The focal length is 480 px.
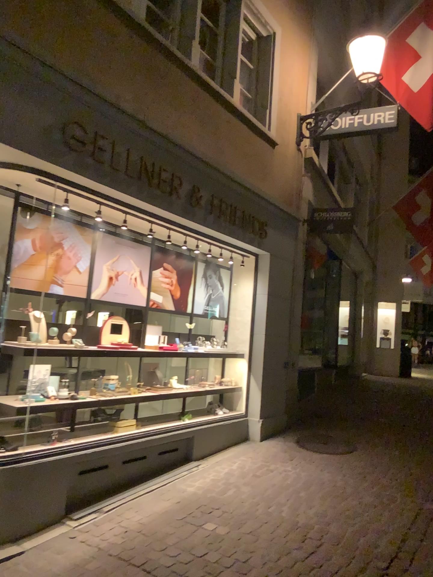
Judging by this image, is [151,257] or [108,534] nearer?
[108,534]

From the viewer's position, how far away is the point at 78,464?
3.64m

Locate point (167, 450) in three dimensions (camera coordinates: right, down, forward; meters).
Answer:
(-0.46, 1.60, 4.55)

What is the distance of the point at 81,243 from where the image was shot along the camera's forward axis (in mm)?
4117

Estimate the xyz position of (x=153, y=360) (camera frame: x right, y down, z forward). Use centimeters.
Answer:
(-65, 81, 498)

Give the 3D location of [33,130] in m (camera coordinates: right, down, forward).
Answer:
(-1.17, -0.97, 3.08)

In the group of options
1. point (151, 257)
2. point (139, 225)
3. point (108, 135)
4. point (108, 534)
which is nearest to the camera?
point (108, 534)

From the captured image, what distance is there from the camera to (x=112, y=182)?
12.1ft

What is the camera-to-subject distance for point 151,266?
4.90 metres

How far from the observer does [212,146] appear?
193 inches

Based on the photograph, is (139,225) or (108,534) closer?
(108,534)

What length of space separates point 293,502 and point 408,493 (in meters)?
1.13

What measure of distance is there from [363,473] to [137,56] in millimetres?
4263

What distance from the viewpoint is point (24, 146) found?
305cm

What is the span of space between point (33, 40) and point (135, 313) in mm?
2530

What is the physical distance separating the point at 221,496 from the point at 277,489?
1.70 ft

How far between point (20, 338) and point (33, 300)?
0.39 meters

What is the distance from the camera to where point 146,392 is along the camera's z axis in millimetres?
4605

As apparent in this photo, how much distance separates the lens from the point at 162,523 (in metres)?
3.42

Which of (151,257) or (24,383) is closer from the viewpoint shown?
(24,383)

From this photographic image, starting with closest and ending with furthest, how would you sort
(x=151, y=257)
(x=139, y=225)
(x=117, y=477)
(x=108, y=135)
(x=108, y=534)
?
(x=108, y=534)
(x=108, y=135)
(x=117, y=477)
(x=139, y=225)
(x=151, y=257)

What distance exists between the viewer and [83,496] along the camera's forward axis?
3.69 m

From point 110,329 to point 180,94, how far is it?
7.45ft
